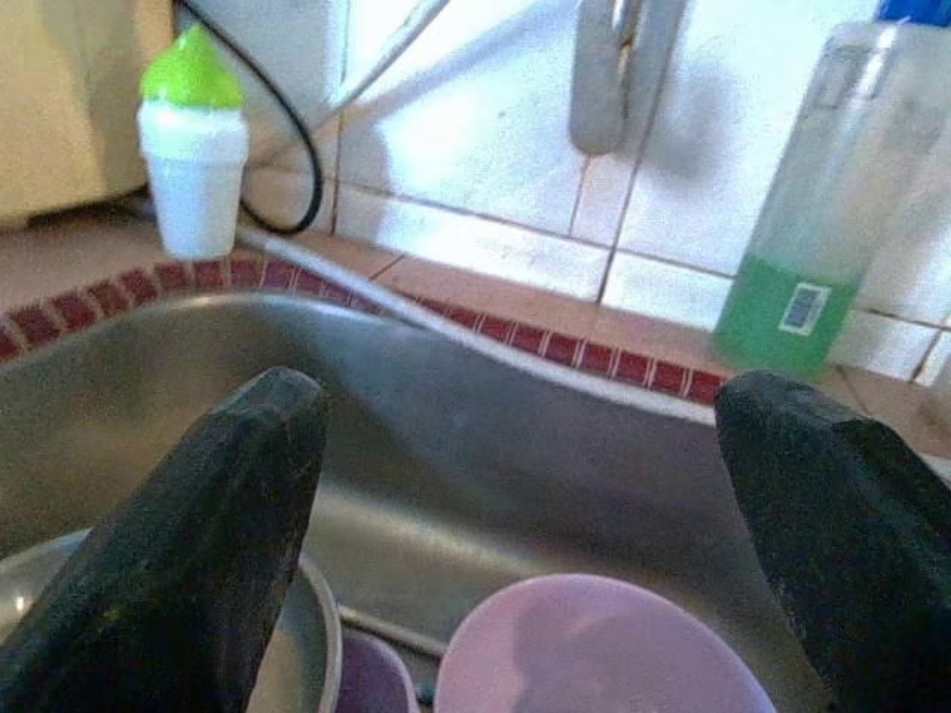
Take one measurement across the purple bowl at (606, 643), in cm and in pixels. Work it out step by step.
True size ≈ 13.3 cm
Endpoints: (449, 643), (724, 643)
Size in pixels = 724 − 449 = 275 px
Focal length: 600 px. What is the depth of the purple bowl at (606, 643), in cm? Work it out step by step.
Depth = focal length × true size ÷ size in pixels = 600 × 13.3 ÷ 275 = 29.0 cm
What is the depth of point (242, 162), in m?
0.321
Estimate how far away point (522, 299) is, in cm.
37.1
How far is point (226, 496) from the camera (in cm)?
6.3
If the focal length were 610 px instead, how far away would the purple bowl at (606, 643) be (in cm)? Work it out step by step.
Depth = focal length × true size ÷ size in pixels = 610 × 13.3 ÷ 275 = 29.5 cm
